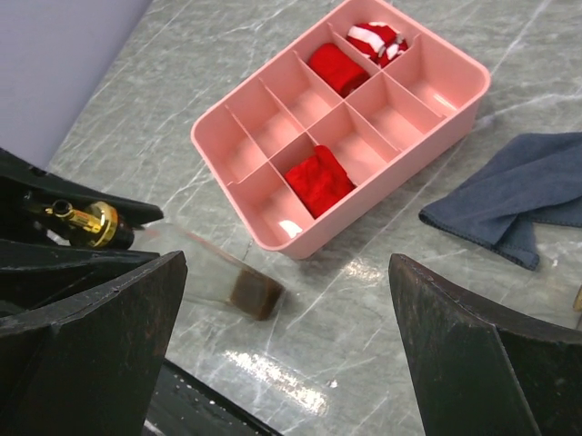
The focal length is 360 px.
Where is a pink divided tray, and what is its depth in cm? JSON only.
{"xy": [233, 140], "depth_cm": 53.3}
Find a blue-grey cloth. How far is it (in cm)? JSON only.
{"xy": [530, 183], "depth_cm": 37.3}
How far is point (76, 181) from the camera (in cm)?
65.8
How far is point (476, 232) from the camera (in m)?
0.365
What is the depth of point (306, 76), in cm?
51.4
